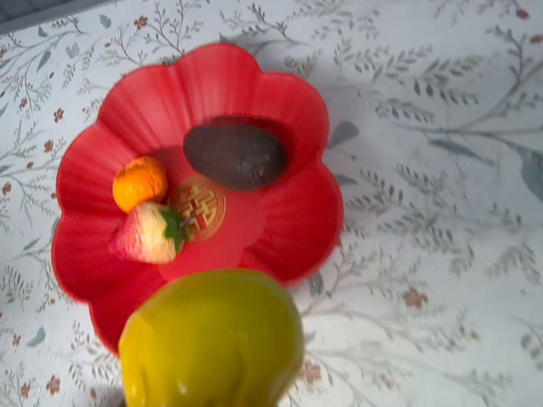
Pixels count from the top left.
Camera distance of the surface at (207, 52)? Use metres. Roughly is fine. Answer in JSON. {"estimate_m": 0.29}
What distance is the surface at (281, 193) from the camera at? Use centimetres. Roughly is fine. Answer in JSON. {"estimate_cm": 28}
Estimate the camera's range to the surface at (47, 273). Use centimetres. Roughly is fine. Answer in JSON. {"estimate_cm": 31}
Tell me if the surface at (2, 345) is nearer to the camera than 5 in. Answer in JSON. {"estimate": false}
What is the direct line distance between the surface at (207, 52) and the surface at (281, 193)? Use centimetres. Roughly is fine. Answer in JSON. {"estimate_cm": 13}
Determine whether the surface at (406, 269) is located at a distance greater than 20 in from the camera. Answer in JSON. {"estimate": false}
